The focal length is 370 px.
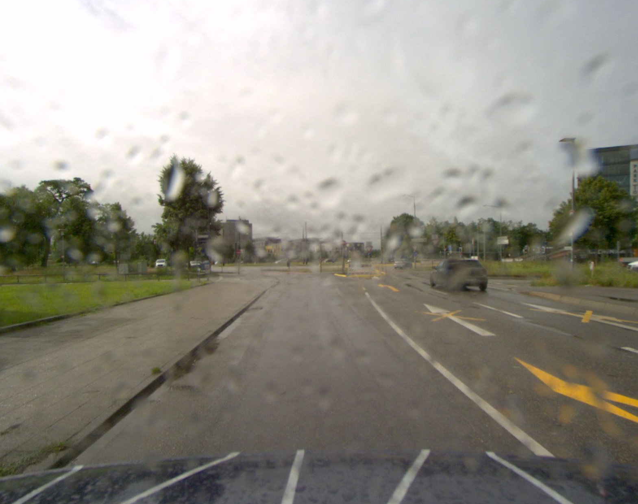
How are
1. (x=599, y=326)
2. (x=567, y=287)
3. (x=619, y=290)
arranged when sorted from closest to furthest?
(x=599, y=326)
(x=619, y=290)
(x=567, y=287)

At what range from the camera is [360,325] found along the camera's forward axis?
937 centimetres

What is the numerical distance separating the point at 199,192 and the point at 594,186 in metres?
54.8

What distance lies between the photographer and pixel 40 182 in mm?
47728

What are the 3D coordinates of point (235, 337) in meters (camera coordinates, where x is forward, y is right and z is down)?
(8.24, -1.92, 1.94)

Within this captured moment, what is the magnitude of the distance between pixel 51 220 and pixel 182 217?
852 inches

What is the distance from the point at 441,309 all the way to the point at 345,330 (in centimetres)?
425

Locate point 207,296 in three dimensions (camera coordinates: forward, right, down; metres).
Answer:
(16.12, -5.02, 2.00)

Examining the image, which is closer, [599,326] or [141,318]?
[599,326]

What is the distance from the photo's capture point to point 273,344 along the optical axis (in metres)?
7.45

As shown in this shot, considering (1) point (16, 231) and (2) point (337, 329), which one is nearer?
(2) point (337, 329)

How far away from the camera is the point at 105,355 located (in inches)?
246

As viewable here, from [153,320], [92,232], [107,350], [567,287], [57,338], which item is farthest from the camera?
[92,232]

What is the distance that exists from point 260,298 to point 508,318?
9.69m

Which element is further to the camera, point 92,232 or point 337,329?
point 92,232

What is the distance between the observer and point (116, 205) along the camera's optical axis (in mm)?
57710

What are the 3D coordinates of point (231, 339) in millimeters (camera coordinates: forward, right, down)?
(7905, -1915, 1921)

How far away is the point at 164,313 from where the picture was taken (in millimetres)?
11407

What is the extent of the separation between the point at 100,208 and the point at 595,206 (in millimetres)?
71067

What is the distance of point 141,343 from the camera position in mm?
7098

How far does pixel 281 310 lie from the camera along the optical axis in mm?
12545

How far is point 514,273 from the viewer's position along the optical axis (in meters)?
29.9

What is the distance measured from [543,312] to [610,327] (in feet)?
7.24
